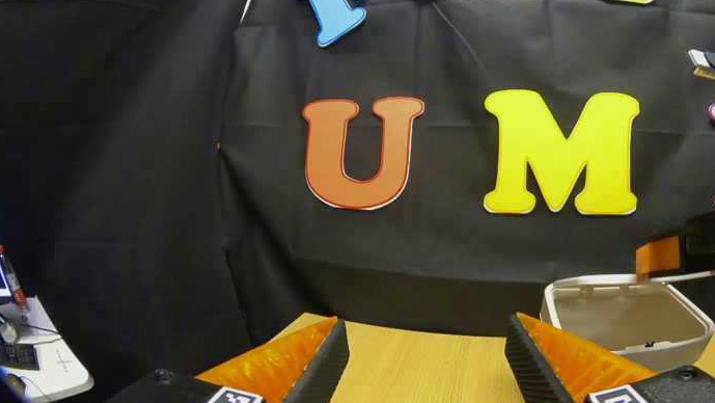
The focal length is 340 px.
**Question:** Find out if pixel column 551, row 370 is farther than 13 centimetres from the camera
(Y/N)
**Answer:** N.

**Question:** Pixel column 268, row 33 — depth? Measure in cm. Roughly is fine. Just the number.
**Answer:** 69

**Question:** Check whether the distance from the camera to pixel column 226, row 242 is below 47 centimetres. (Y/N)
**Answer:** N.

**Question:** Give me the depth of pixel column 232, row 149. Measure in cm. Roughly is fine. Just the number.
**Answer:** 75

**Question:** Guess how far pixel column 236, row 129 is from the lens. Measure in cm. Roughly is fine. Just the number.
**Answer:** 74

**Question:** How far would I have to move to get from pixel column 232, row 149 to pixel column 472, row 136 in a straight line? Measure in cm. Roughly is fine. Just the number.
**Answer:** 55

